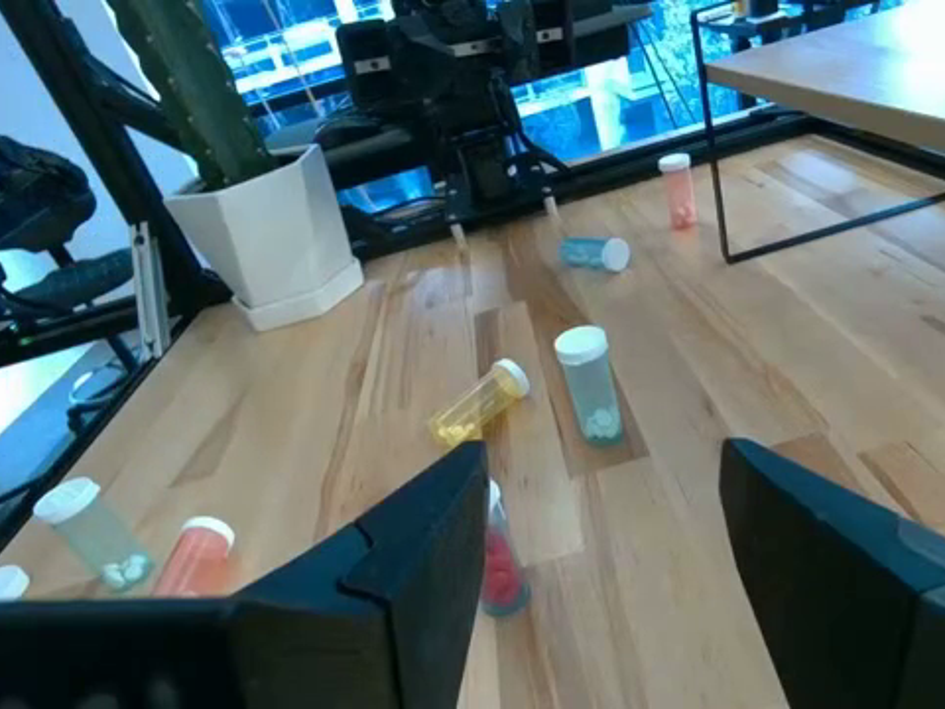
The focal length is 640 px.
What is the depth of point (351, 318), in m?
0.580
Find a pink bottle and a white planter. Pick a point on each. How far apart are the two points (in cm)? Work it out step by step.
Pink bottle: at (674, 164), depth ≈ 57.5 cm
White planter: at (262, 225), depth ≈ 55.5 cm
Gap across the image ≈ 36.7 cm
Depth gap = 57.5 - 55.5 = 2.0 cm
Distance = √(gap across the image² + depth gap²) = √(36.7² + 2.0²) = 36.8 cm
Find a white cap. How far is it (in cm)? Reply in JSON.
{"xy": [75, 493], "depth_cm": 31.9}
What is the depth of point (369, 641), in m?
0.055
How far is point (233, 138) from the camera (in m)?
0.546
